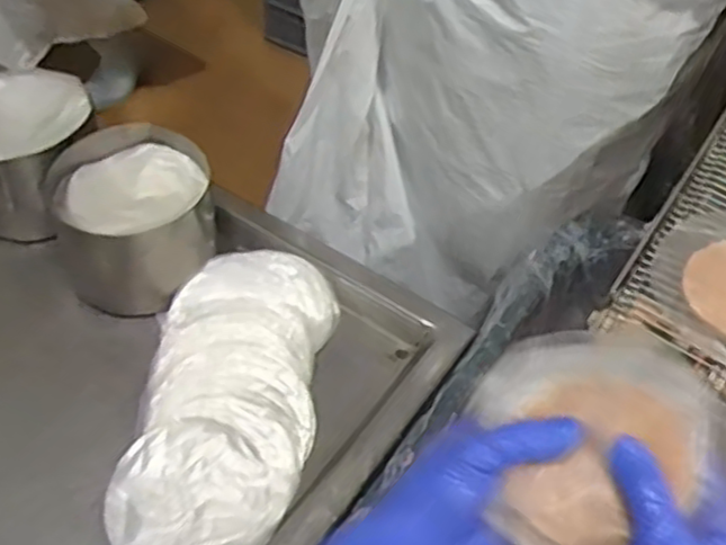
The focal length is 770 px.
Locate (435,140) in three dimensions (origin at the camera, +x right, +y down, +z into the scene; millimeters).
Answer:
(66, -121, 703)

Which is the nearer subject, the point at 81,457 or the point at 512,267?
the point at 81,457

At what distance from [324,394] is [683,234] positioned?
31.3 cm

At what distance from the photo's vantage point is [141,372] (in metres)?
0.646

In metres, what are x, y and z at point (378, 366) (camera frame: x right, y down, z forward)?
(0.014, 0.082, 0.670)

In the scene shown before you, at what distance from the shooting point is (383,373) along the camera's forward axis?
665 millimetres

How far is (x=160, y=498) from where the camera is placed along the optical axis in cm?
58.9

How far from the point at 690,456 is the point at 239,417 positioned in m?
0.368

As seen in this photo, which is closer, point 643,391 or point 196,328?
point 643,391

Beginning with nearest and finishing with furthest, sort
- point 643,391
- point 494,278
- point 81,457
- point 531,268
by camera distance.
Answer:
point 643,391, point 81,457, point 531,268, point 494,278

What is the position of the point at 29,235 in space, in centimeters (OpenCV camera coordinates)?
(-32.3, -3.5, 74.3)

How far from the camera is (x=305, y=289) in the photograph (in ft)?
2.316

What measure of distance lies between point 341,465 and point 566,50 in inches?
14.45

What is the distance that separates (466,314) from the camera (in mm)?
851

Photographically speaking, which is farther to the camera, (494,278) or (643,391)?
(494,278)

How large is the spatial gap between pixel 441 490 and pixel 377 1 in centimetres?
45.2

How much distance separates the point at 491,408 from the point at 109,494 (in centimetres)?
33.1

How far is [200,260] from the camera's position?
27.08 inches

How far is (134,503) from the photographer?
0.586 meters

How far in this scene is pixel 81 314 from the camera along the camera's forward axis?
708mm

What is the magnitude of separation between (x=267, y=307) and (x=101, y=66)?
158.7cm

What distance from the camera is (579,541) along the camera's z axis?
37.4cm

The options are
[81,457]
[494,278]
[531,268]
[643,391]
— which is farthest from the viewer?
[494,278]
